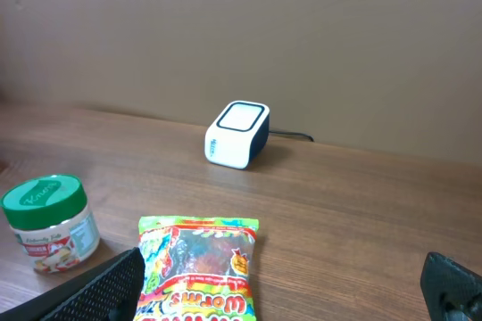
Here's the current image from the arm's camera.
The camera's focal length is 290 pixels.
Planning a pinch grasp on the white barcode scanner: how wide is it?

Looks like 10.9 cm.

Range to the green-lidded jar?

That's 27.4 cm.

